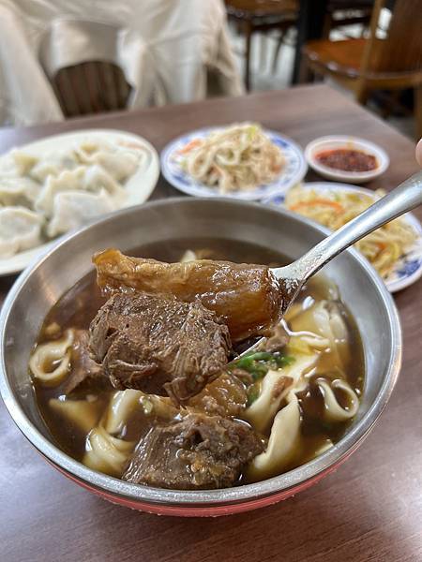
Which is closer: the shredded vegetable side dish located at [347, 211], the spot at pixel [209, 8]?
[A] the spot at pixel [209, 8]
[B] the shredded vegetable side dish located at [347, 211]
[B]
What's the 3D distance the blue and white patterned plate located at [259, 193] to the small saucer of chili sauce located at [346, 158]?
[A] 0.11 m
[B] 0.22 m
[A]
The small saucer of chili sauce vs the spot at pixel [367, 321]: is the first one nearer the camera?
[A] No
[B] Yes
[A]
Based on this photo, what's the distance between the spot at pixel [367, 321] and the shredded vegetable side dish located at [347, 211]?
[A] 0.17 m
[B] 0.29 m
[A]
